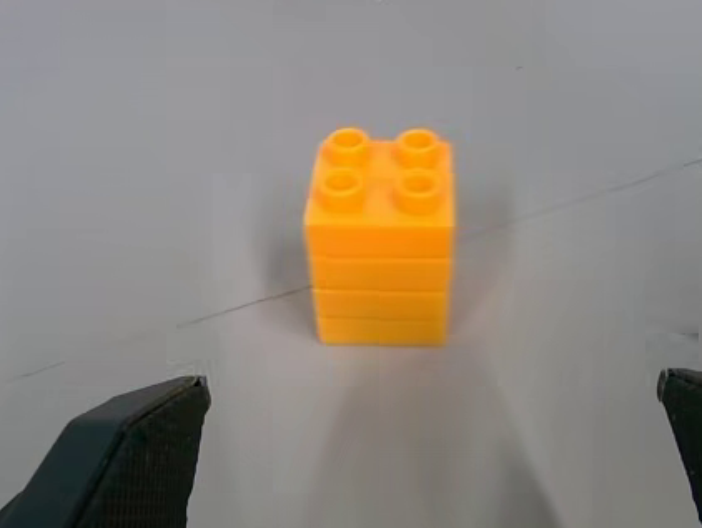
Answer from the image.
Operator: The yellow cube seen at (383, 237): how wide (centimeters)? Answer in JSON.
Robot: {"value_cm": 3.2}
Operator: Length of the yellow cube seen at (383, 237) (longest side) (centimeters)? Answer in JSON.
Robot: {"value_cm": 5.0}
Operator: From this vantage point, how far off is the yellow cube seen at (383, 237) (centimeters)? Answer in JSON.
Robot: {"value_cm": 14.1}
